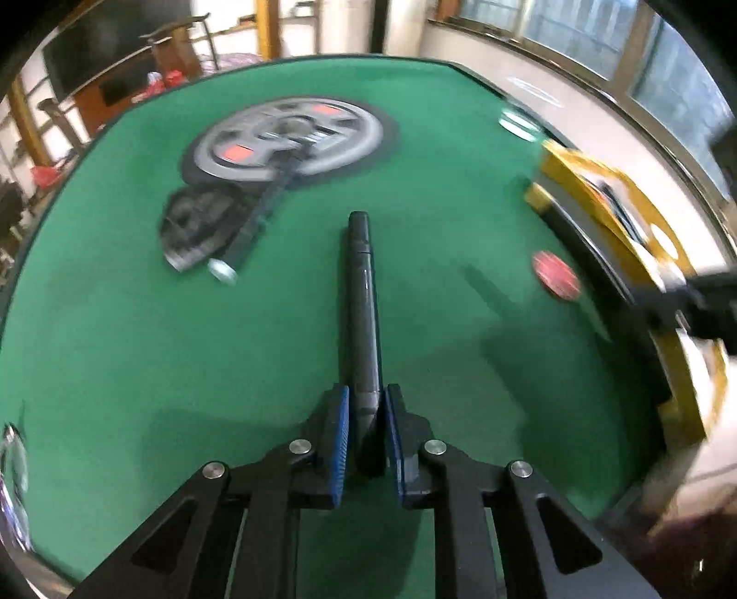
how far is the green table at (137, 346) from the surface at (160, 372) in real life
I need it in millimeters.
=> 27 mm
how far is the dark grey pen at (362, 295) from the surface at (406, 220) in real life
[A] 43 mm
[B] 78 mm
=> B
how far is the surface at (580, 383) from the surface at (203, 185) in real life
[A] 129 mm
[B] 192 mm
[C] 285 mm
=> C
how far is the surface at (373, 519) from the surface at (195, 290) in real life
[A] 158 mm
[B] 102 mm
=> A
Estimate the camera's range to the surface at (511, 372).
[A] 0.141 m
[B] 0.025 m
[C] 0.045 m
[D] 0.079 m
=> A
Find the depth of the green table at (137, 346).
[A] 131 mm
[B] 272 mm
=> A
